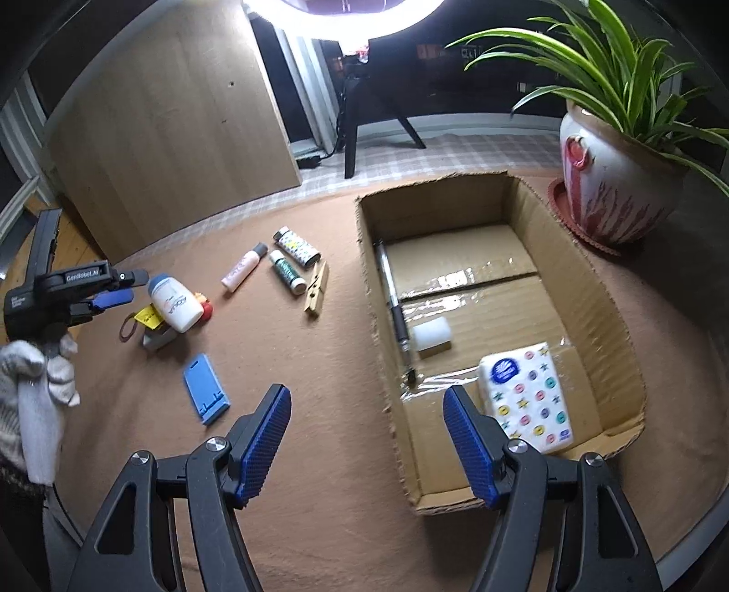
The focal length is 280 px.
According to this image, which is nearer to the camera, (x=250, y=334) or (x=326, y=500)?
(x=326, y=500)

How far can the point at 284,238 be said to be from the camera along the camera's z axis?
32.0cm

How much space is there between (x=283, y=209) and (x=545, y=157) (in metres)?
0.434

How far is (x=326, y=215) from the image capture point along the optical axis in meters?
0.341

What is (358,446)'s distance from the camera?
0.194 m

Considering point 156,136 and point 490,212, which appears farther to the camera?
point 156,136

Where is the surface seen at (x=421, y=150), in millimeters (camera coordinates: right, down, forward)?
(92, -270, 397)

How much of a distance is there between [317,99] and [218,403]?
462 mm

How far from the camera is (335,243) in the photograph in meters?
0.310

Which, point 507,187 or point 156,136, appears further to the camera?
point 156,136

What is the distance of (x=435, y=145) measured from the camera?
0.402 meters

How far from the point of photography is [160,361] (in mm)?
280

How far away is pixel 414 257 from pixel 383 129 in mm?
334

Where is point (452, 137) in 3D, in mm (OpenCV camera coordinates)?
(154, -315, 409)

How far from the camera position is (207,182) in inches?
15.02

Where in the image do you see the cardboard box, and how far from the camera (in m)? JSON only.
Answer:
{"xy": [606, 314], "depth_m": 0.147}

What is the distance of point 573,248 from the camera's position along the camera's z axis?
174 mm

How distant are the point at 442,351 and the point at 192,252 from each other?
397mm
